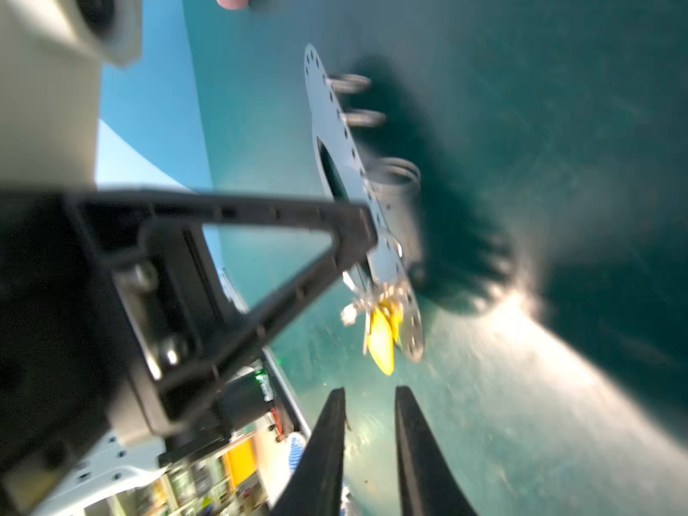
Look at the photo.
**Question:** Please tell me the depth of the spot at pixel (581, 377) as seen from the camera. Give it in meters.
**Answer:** 0.088

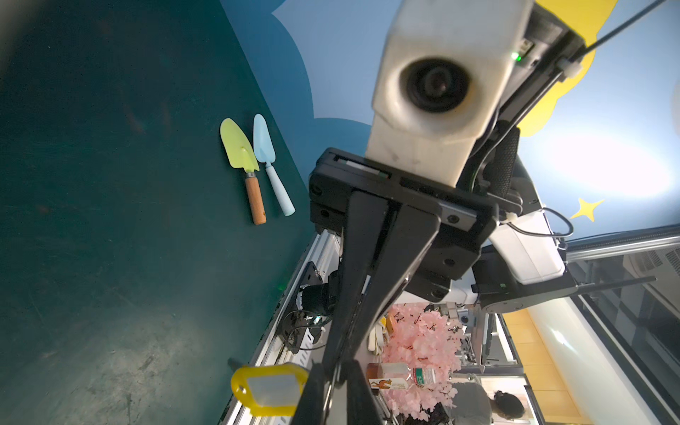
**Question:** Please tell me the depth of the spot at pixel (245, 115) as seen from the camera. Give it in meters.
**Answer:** 0.473

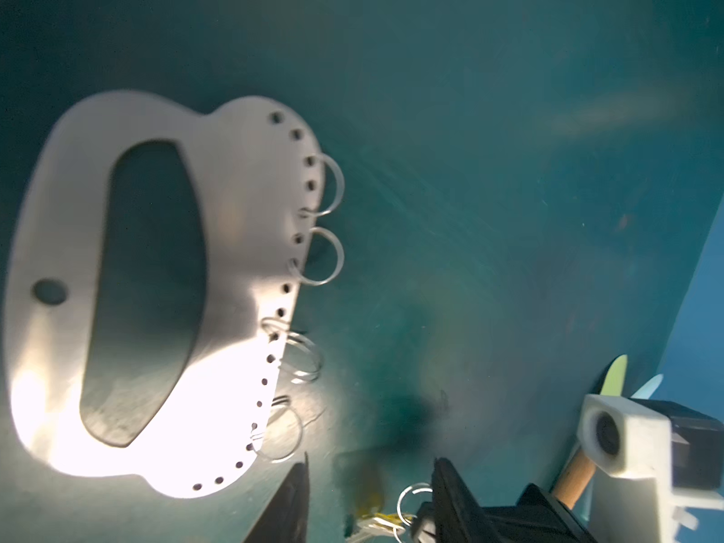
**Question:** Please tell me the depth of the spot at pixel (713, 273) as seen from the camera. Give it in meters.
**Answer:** 0.424

